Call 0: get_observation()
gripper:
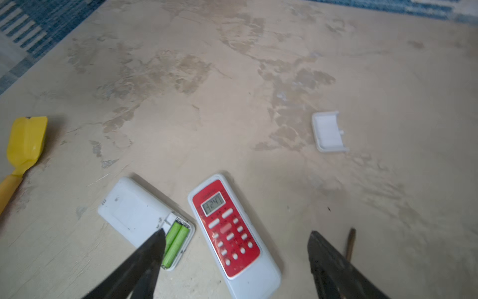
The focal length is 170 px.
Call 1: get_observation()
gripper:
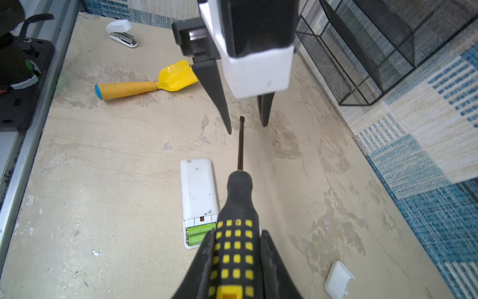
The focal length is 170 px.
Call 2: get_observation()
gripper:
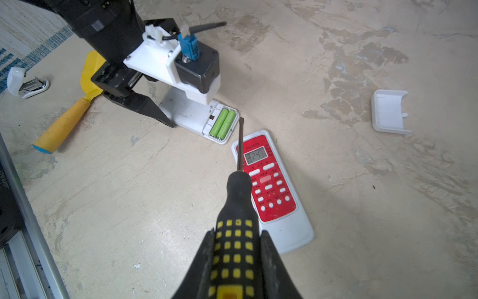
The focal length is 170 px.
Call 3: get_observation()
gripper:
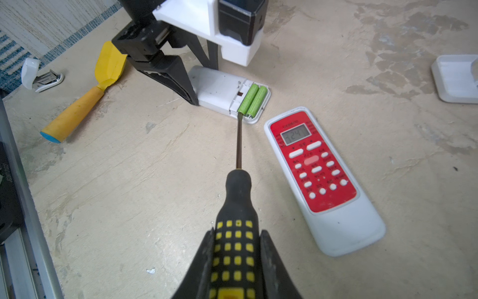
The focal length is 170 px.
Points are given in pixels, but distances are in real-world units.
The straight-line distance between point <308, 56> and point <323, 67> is 2.8 centimeters.
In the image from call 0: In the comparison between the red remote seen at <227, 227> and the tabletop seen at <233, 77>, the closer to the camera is the red remote.
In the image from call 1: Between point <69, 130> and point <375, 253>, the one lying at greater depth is point <375, 253>.
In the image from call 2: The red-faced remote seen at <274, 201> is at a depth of 19.1 centimeters.
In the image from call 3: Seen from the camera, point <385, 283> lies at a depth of 13.0 centimeters.
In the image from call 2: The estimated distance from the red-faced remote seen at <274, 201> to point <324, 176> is 7.1 centimeters.
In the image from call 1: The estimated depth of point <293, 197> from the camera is 34.3 centimeters.
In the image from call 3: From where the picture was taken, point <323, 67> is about 22.6 centimeters away.
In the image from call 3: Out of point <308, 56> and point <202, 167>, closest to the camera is point <202, 167>.
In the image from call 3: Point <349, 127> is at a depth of 18.5 centimeters.
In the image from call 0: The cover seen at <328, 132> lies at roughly 23.5 centimeters from the camera.
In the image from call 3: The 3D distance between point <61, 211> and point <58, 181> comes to 4.8 centimeters.
